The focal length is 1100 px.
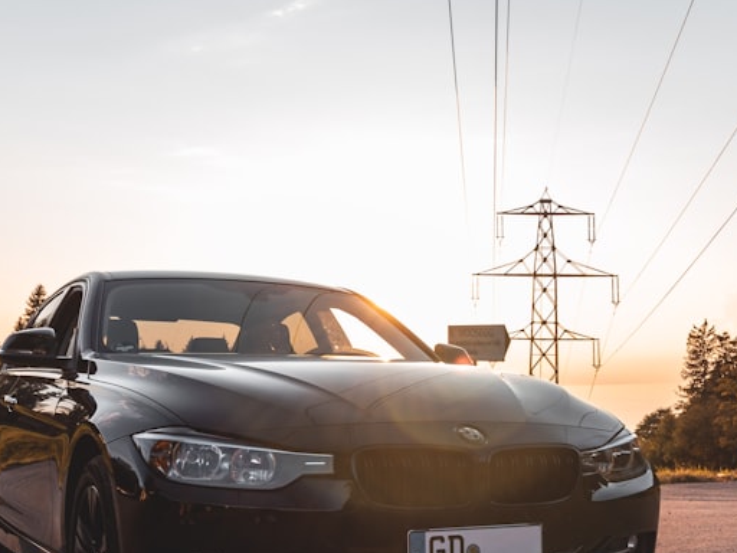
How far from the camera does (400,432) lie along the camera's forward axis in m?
3.59

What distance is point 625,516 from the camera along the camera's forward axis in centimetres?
391

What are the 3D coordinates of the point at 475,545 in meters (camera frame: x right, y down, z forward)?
(0.35, 0.87, 3.51)

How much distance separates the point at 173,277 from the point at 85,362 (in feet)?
2.80

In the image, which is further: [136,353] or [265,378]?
[136,353]

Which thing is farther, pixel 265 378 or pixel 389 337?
pixel 389 337

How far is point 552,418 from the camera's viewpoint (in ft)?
12.9

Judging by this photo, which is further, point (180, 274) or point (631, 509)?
point (180, 274)

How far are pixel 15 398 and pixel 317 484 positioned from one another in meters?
2.65

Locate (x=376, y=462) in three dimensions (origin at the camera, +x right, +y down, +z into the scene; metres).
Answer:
(0.03, 0.60, 3.52)

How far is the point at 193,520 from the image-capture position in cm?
341

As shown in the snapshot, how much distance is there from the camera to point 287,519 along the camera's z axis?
133 inches

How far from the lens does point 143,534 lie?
11.5ft

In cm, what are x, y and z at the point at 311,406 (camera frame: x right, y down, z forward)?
(-19, 44, 368)

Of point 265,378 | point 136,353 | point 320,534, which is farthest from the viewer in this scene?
point 136,353

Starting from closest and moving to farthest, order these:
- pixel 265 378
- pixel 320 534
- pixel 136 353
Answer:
1. pixel 320 534
2. pixel 265 378
3. pixel 136 353

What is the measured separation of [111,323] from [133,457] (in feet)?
4.94

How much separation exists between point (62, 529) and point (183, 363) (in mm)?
779

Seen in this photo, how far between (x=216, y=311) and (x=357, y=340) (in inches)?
28.2

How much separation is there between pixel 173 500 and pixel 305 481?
1.37ft

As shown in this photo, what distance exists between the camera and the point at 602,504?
3.81 m

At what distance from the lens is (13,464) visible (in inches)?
211

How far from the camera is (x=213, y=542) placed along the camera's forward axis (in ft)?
11.1
